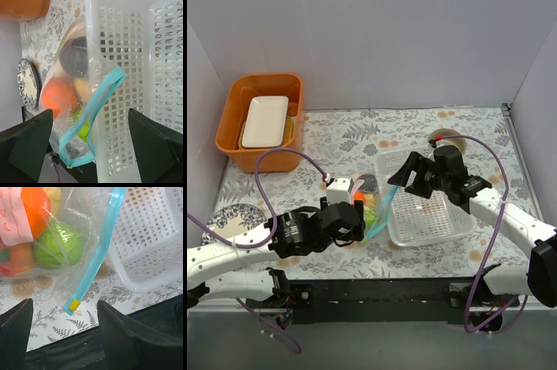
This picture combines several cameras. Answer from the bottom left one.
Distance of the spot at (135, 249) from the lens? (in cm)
38.4

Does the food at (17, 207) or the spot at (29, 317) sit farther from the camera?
food at (17, 207)

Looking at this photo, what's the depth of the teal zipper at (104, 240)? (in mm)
215

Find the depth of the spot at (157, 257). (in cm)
35.2

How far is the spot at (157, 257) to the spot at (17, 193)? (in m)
0.272

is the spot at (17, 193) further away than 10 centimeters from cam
Yes.

